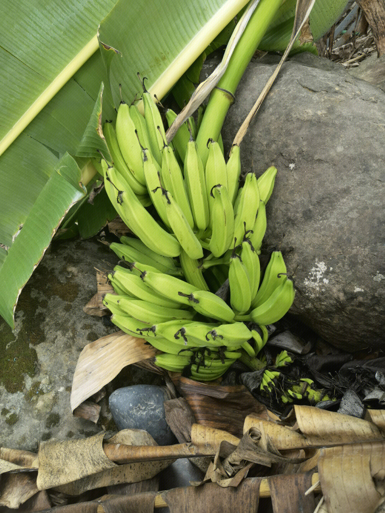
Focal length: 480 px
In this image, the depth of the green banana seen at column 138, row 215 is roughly 73.2 cm.
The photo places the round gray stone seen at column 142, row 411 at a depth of 82.3 cm.
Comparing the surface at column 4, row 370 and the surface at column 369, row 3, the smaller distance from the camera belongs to the surface at column 4, row 370.
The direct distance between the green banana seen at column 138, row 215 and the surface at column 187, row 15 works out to 37.9 cm.
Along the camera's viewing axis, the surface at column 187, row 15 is 83.7 cm out.
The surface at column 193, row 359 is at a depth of 81.2 cm.
